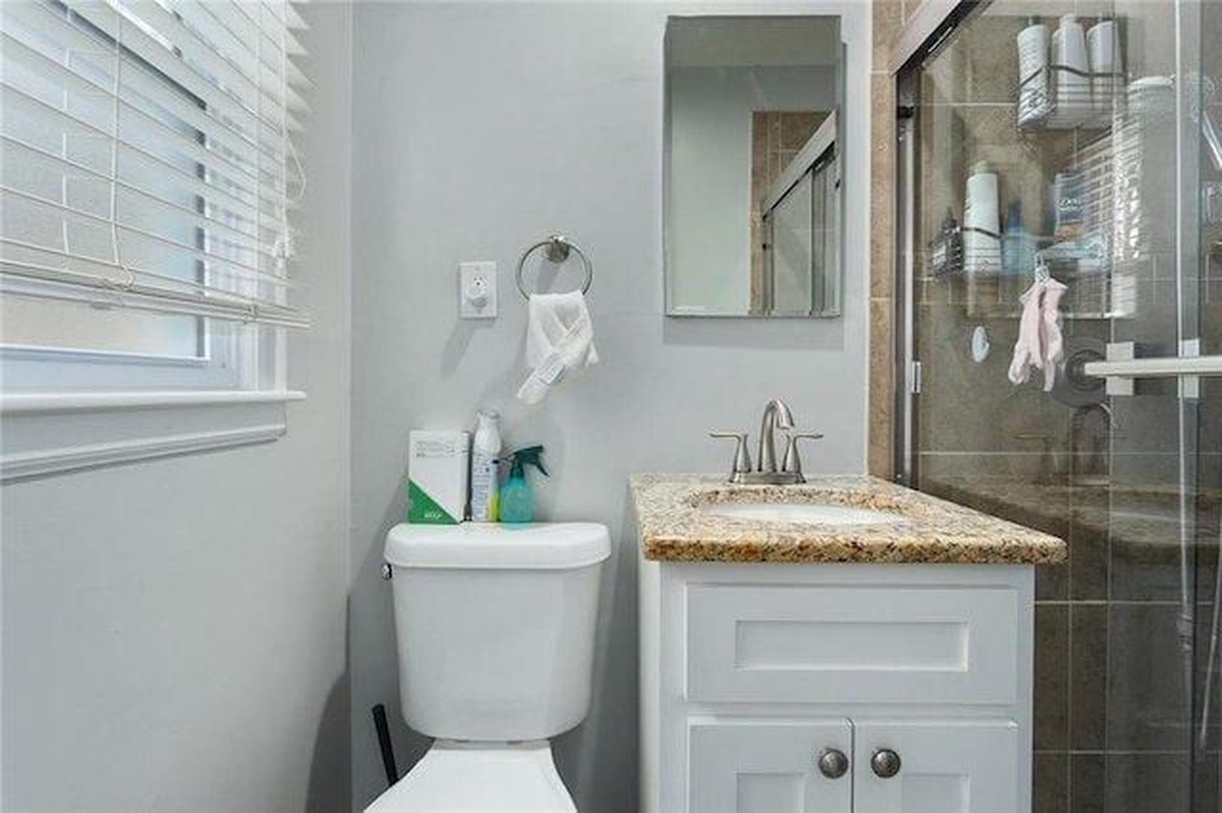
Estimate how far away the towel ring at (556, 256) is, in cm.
149.2
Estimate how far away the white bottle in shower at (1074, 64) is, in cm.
96.1
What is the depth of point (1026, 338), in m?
1.040
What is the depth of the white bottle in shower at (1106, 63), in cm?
89.6
